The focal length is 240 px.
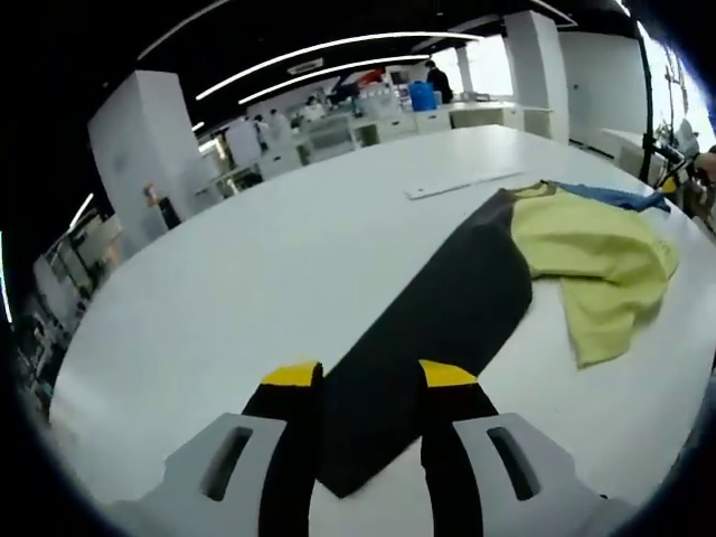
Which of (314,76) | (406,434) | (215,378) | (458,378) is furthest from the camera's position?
(314,76)

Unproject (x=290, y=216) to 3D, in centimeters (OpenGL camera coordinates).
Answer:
(-17.6, 10.9, -51.2)

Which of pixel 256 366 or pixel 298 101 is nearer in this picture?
pixel 256 366

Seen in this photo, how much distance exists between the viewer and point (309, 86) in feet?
14.517

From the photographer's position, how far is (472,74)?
3.553 m

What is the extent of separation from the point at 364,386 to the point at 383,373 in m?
0.020

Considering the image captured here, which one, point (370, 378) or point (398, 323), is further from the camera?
point (398, 323)

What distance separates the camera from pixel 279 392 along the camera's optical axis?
7.9 centimetres

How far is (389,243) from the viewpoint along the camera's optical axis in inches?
13.20

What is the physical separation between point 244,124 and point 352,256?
228.6 centimetres

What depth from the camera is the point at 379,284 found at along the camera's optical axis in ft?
0.913

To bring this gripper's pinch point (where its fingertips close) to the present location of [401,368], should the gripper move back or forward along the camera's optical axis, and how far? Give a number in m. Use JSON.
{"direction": "forward", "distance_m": 0.061}

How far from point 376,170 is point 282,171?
179.0 cm

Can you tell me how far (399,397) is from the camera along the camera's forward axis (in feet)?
0.541

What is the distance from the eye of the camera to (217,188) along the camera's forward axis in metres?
2.072

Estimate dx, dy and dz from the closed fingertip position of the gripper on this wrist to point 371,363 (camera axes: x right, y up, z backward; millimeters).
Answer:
(6, -35, -71)

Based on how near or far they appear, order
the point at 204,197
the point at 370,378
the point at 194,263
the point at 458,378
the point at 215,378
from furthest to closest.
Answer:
the point at 204,197 → the point at 194,263 → the point at 215,378 → the point at 370,378 → the point at 458,378

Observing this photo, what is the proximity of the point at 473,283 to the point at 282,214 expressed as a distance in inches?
18.15

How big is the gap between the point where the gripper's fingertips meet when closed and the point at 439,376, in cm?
4.6

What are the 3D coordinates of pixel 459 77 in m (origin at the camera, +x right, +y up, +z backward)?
(2.129, 4.359, -3.950)

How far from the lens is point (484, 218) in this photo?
31.6 cm

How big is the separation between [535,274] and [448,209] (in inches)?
7.40

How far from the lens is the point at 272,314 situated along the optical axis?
289 mm

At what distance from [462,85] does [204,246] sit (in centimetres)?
594.7

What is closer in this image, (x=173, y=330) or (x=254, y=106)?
(x=173, y=330)

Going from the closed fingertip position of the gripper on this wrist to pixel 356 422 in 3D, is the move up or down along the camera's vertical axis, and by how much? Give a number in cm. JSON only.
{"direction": "down", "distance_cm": 7.2}

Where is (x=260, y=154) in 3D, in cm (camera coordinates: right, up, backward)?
(-105.2, 107.2, -197.2)
